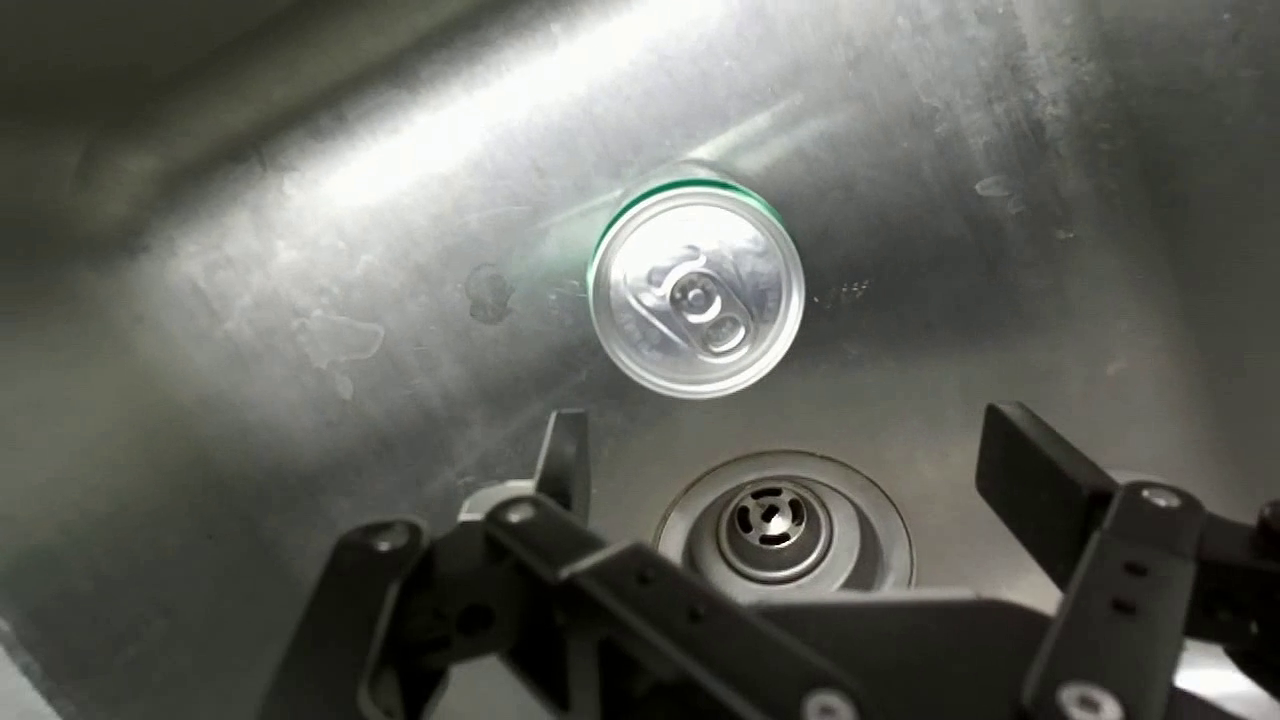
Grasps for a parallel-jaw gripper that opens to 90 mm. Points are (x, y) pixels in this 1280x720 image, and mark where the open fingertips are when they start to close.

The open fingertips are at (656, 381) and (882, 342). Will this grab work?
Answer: No

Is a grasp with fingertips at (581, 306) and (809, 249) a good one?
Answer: Yes

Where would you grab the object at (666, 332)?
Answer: [[581, 303], [813, 272]]

